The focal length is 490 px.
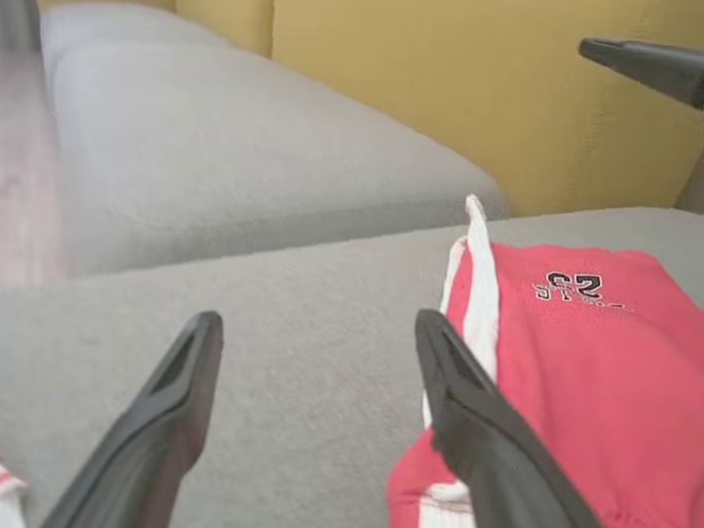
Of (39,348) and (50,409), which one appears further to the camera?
(39,348)

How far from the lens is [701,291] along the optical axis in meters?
0.40

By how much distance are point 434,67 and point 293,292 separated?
703mm

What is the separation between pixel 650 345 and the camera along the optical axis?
256mm

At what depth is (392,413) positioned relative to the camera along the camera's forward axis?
0.23m

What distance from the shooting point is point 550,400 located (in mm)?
217

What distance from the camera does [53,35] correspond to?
5.118 ft

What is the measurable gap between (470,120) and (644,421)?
70.3cm

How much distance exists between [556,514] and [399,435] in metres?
0.17

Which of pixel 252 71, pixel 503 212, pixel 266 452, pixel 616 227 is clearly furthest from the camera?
pixel 252 71

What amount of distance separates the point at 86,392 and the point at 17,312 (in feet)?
0.31

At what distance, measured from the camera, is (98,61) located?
1.03m

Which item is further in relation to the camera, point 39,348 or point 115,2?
point 115,2

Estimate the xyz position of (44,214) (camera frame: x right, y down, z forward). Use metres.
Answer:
(-0.753, -0.124, 1.147)

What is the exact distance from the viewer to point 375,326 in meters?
0.30

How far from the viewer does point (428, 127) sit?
920 mm

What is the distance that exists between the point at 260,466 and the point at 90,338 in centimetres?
13.0

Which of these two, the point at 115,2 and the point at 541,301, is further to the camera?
the point at 115,2

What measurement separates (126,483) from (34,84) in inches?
105.60

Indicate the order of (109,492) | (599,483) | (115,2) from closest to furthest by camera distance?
(109,492) < (599,483) < (115,2)

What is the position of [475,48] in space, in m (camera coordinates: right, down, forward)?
(0.198, -0.346, 0.813)

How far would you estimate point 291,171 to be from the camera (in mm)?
594

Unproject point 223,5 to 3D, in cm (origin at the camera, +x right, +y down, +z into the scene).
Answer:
(-46.2, -92.8, 175.9)
